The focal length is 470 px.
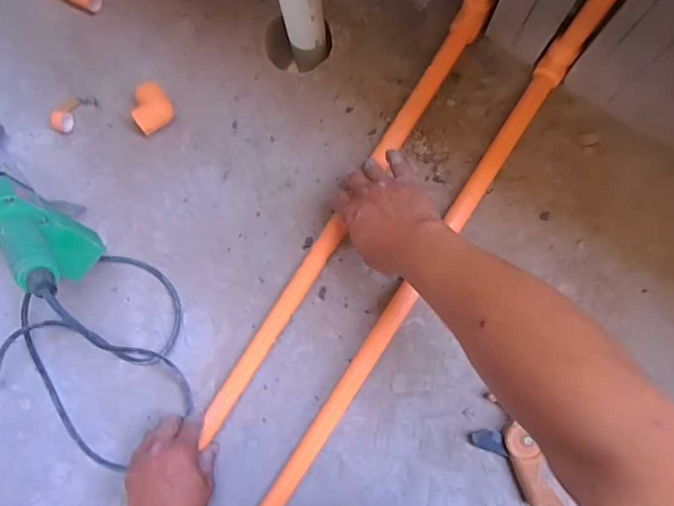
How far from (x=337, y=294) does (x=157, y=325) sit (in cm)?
23.4

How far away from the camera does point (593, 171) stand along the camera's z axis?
59.0cm

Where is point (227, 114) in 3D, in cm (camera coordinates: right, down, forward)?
(-14.3, -17.8, 63.8)

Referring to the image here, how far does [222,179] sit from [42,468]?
432 millimetres

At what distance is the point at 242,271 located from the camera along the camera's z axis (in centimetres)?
61.1

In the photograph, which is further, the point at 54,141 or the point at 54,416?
the point at 54,141

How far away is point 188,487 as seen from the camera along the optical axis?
47.3 cm

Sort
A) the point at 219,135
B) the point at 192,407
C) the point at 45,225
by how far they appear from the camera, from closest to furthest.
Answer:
1. the point at 45,225
2. the point at 192,407
3. the point at 219,135

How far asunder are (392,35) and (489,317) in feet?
1.523

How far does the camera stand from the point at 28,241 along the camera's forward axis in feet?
1.338

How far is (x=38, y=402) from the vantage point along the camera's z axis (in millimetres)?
592

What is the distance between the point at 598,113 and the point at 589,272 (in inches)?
7.75

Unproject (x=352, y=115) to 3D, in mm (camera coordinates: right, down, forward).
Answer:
(21, -175, 629)

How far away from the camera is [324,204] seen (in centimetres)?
61.6

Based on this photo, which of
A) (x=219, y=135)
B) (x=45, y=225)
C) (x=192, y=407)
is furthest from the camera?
(x=219, y=135)

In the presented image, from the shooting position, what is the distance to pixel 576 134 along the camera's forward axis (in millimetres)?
598

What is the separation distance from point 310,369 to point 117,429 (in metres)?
0.258

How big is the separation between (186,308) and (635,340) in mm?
559

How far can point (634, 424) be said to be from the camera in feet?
0.739

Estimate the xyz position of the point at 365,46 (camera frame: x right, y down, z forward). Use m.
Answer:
(0.038, -0.268, 0.646)

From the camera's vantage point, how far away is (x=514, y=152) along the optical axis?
0.603 m

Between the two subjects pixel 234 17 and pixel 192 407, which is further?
pixel 234 17

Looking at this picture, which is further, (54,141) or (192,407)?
(54,141)
